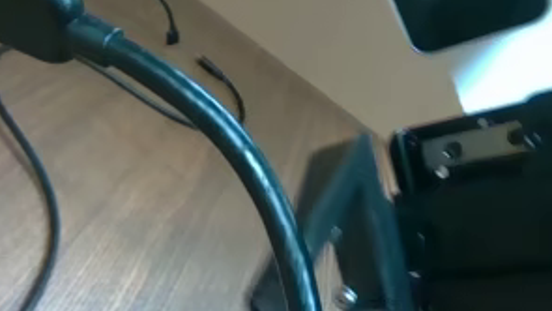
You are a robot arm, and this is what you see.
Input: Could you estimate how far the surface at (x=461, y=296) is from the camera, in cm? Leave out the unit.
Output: 18.0
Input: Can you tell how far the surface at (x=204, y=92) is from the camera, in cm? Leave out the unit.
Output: 10.3
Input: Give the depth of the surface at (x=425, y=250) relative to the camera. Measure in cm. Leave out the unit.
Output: 19.0
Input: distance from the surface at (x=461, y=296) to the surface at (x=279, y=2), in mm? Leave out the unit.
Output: 815
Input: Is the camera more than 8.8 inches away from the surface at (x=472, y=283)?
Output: no
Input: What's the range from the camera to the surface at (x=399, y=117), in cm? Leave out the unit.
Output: 99.9
